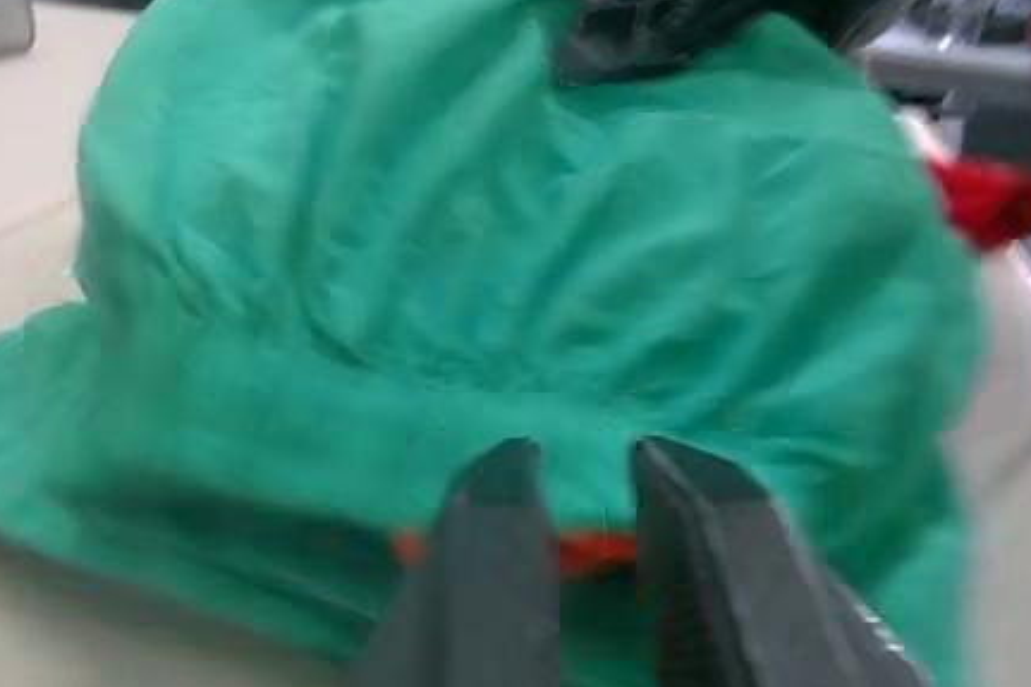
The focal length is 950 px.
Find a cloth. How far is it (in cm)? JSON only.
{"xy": [379, 254], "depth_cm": 15.5}
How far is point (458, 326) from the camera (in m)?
0.151
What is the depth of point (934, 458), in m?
0.173
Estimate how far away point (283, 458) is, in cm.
13.9
